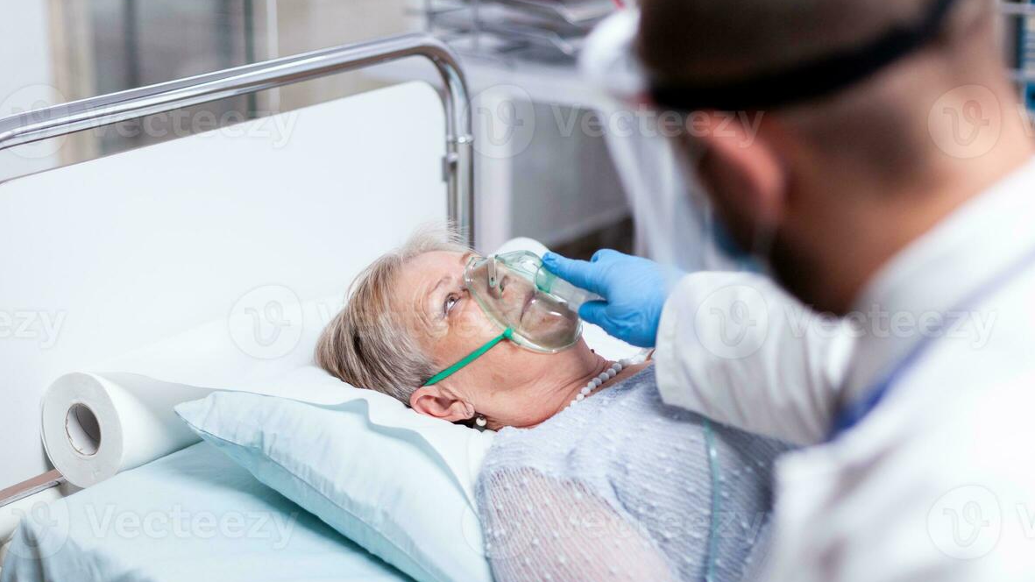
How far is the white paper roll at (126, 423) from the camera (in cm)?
161.9
